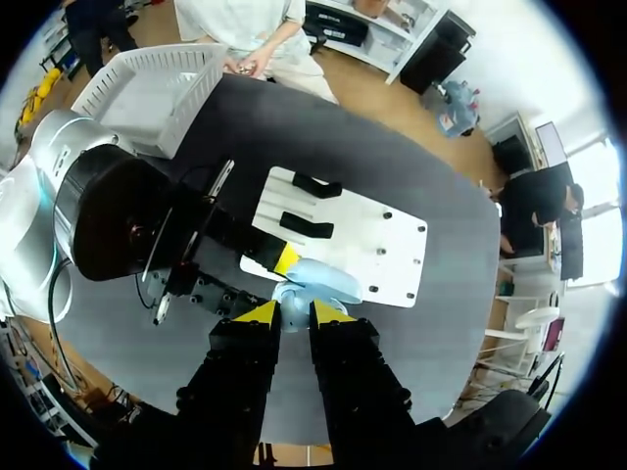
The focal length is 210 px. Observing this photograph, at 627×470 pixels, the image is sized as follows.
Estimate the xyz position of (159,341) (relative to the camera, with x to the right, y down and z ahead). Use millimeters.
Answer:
(-221, 174, 228)

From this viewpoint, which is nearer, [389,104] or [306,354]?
[306,354]

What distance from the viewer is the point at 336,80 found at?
4.286 ft

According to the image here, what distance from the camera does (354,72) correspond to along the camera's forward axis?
136.7cm

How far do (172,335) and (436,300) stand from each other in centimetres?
46.8

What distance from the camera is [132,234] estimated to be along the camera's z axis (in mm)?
79

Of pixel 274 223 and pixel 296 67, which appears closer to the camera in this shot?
pixel 274 223

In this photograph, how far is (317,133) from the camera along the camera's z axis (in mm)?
333

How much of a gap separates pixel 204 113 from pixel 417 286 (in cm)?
49.1

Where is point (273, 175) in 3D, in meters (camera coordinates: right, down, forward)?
(-0.042, -0.077, 0.296)

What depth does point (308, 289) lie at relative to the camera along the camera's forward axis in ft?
0.414

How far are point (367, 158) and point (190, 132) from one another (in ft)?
1.033

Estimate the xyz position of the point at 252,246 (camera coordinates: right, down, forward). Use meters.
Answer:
(-0.031, 0.011, 0.127)

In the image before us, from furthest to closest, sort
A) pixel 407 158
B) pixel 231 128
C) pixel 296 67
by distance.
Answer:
pixel 296 67, pixel 407 158, pixel 231 128

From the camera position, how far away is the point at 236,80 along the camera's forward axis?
0.323m

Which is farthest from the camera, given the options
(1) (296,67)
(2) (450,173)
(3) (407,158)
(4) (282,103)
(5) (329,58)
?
(5) (329,58)

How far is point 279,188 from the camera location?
0.968 ft

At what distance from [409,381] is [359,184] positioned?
406 mm

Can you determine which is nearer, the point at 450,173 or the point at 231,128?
the point at 231,128

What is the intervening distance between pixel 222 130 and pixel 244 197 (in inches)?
5.03

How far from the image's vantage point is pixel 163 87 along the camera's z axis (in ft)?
0.963

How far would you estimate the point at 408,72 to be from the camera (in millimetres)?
1350

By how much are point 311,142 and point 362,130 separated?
11.4 centimetres
